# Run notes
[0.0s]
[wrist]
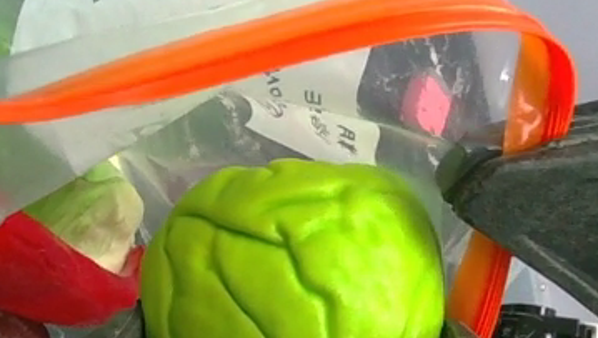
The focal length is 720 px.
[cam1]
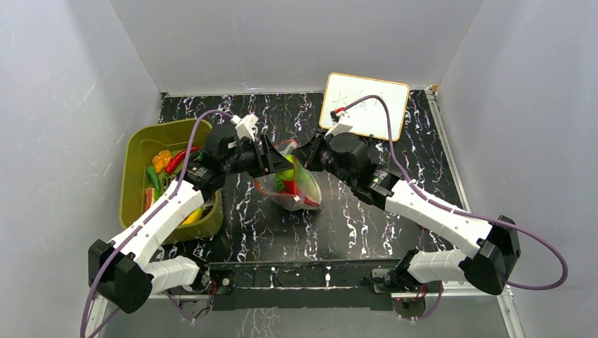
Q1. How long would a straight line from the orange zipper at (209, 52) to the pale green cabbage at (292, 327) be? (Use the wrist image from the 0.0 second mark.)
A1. Straight line: 0.046 m.

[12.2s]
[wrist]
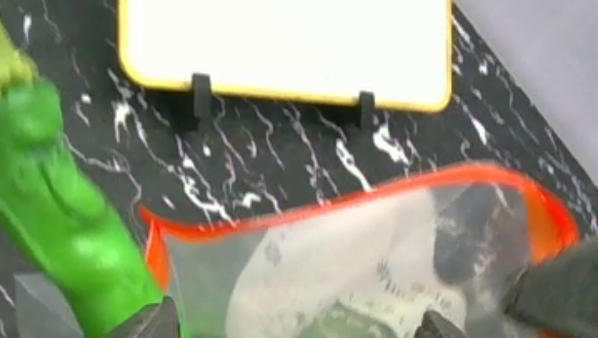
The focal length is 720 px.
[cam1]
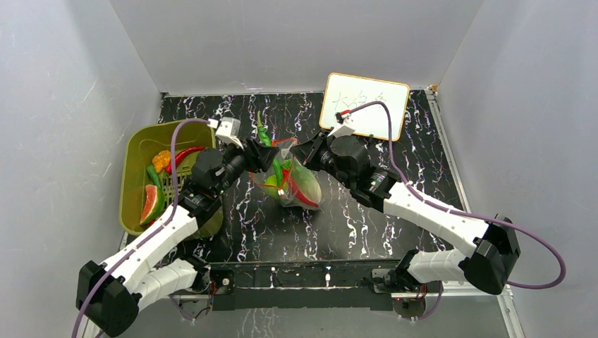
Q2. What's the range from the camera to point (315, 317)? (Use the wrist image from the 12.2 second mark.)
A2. About 0.185 m.

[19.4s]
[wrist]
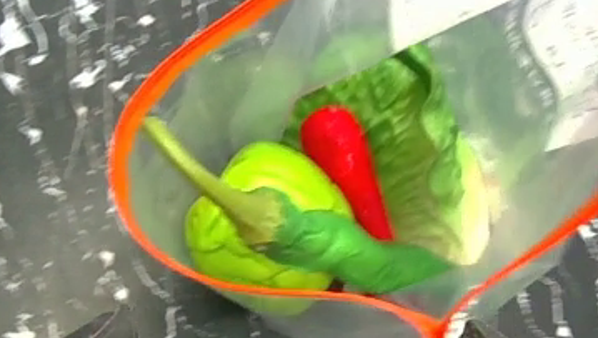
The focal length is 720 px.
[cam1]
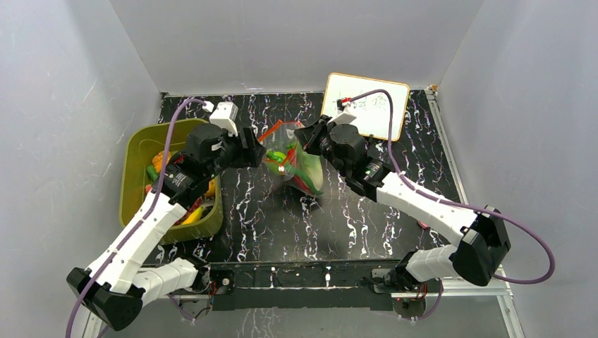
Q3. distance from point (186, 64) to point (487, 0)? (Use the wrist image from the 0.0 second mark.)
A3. 0.049 m or so.

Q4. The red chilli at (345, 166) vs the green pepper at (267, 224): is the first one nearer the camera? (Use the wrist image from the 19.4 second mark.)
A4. No

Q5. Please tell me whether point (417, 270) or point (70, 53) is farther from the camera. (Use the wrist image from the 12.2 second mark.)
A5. The more distant is point (70, 53).

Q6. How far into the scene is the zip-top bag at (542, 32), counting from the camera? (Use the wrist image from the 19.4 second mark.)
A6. I'd estimate 0.211 m.

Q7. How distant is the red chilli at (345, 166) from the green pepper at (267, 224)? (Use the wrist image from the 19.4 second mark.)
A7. The distance is about 0.078 m.

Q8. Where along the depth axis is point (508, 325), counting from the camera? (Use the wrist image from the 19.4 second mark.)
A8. Point (508, 325) sits about 0.469 m away.

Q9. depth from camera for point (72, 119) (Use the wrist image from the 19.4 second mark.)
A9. Looks like 0.425 m.

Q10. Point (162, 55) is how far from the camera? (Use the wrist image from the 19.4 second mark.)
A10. Approximately 0.456 m.

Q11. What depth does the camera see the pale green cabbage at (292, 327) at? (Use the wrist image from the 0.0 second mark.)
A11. The camera is 0.116 m from the pale green cabbage at (292, 327).

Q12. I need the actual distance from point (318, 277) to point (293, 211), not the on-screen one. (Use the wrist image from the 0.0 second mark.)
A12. I get 0.012 m.

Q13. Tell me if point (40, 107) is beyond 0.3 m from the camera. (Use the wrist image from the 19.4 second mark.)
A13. Yes

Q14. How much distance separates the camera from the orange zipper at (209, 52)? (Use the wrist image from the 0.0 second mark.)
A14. 0.116 m or so.

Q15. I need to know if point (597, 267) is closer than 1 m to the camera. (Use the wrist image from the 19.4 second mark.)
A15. Yes

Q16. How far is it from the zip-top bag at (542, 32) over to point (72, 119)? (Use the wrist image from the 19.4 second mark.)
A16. approx 0.295 m

